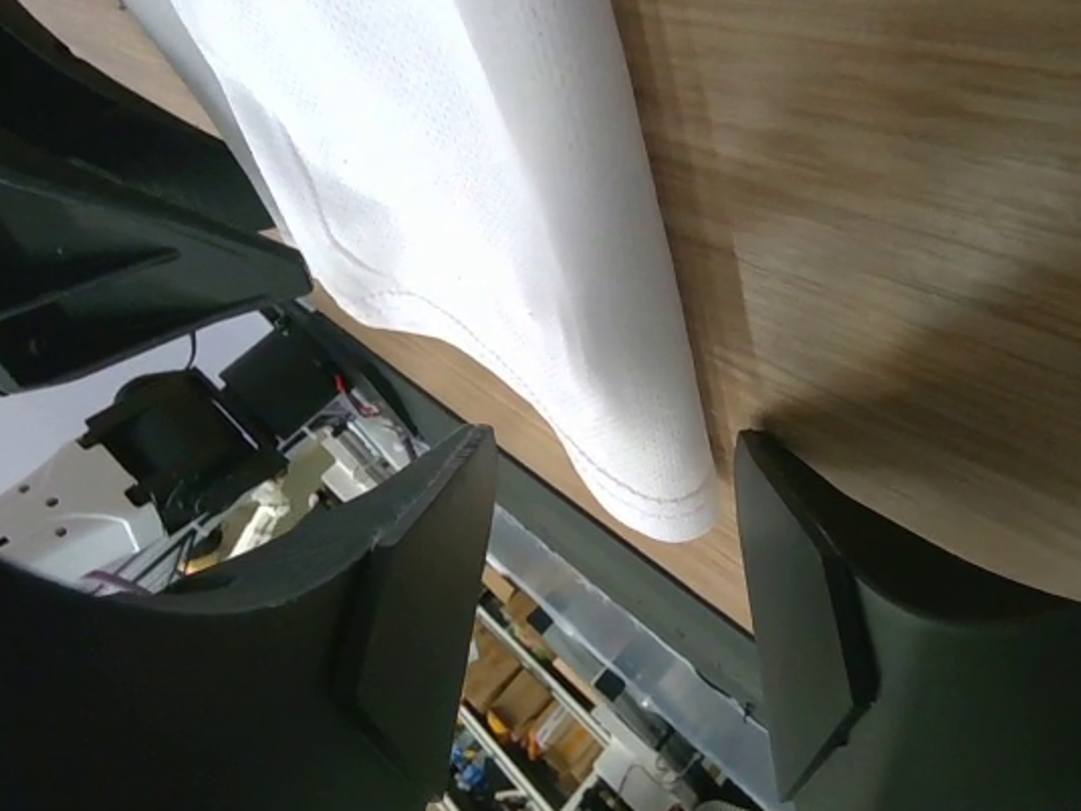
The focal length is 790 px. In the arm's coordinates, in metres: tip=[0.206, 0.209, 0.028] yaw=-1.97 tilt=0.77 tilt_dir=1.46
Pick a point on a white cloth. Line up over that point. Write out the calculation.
White cloth: pixel (396, 23)
Spot straight below the gripper: (613, 437)
Gap right in the picture ≈ -0.047 m
Gap up in the picture ≈ 0.064 m
Picture right, in the arm's axes = (cos(yaw), sin(yaw)) = (cos(-1.97), sin(-1.97)) = (-0.389, -0.921)
Picture up, in the arm's axes = (-sin(yaw), cos(yaw)) = (0.921, -0.389)
Move = gap right × picture right + gap up × picture up = -0.047 × (-0.389, -0.921) + 0.064 × (0.921, -0.389) = (0.077, 0.018) m
Target = tip + move = (0.206, 0.209) + (0.077, 0.018) = (0.283, 0.227) m
Distance to move = √(0.077² + 0.018²) = 0.079 m
Already lined up (within 0.02 m)? 0.079 ≥ 0.02, so no
